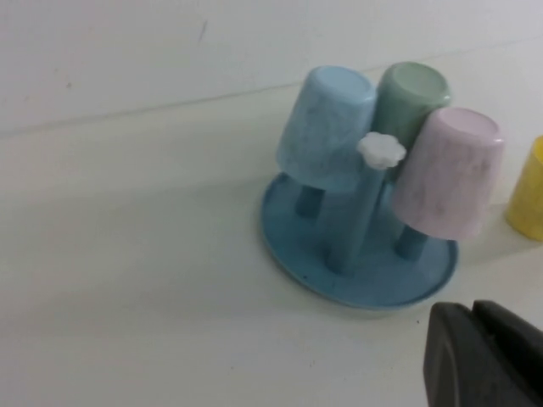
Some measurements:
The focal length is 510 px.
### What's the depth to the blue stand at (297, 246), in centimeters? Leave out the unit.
46.8

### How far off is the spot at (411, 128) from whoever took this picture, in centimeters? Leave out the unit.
41.9

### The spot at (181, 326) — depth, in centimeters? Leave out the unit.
40.3

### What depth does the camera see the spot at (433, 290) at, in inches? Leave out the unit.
17.7

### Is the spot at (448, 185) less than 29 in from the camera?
yep

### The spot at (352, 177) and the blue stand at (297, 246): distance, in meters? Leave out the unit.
0.083

